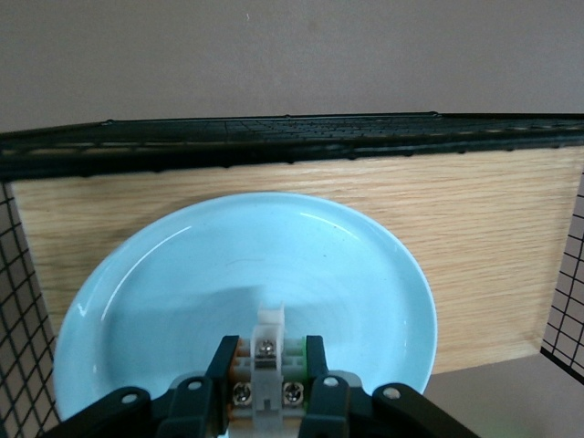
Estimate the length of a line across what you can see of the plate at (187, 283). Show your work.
True span: about 16.7 cm
Edge pixels: (68, 312), (428, 285)
Span in pixels = sqrt((428 - 68)^2 + (312 - 285)^2) = 361 px
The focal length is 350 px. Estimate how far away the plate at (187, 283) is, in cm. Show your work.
Depth = focal length * true span / span in pixels = 350 * 16.7 / 361 = 16.2 cm
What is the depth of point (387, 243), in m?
0.171
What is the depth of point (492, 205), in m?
0.190
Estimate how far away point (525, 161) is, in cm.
18.5
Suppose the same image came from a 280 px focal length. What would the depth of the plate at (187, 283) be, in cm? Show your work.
Depth = focal length * true span / span in pixels = 280 * 16.7 / 361 = 13.0 cm
